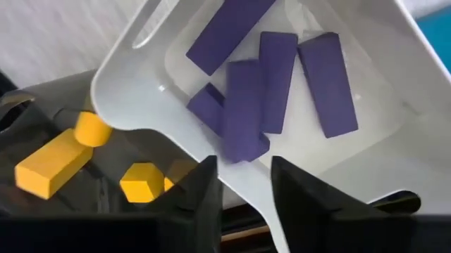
1. Is the purple rectangular block at <277, 42> less than 6 cm from the gripper's fingertips? Yes or no?
no
